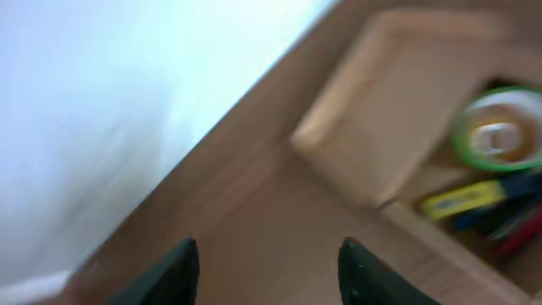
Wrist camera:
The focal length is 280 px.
**How far off is the roll at pixel (495, 136) from whoever took this picture? Roughly is fine. Tell me briefly.**
The depth is 323 mm.

**is the box at pixel (398, 111) closer than 160 mm to the camera
Return a boolean.**
false

**What's the range from the camera to the surface at (522, 78)? Roughly is fine. Tell me briefly.**
318 mm.

**please estimate depth for the surface at (344, 34)
Roughly is fine. Tell me briefly.**
Maybe 436 mm.

